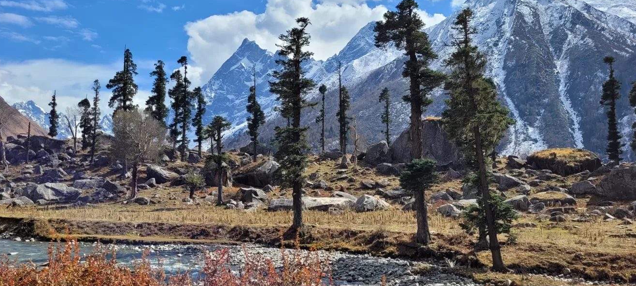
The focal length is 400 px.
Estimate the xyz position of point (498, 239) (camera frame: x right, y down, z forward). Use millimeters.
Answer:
(9371, 5025, 20767)

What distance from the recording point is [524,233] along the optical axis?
2267 cm

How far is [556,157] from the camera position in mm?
50209

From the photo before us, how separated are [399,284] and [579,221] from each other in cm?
1694

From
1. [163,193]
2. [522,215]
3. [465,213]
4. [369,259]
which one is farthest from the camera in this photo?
[163,193]

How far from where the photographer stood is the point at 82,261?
1699cm

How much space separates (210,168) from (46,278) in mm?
51294

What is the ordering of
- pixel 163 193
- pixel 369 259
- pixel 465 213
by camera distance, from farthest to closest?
1. pixel 163 193
2. pixel 369 259
3. pixel 465 213

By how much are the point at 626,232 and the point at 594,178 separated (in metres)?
23.4

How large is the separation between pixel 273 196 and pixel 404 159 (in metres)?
23.5

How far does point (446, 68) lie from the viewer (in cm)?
1891

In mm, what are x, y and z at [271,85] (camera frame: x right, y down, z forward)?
(-3275, -4031, 27810)

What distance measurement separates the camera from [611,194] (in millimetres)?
34875

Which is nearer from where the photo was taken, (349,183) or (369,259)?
(369,259)

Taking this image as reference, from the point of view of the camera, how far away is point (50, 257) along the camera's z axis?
6.09 m

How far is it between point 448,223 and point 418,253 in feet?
21.8

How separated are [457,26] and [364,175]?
35515mm

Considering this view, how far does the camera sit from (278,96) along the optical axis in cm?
2758

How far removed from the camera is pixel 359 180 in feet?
168

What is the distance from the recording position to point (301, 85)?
27450 mm

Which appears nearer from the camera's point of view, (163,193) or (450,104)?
(450,104)

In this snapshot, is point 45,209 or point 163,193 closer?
point 45,209

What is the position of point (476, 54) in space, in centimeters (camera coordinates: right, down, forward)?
(713, -399, 1797)
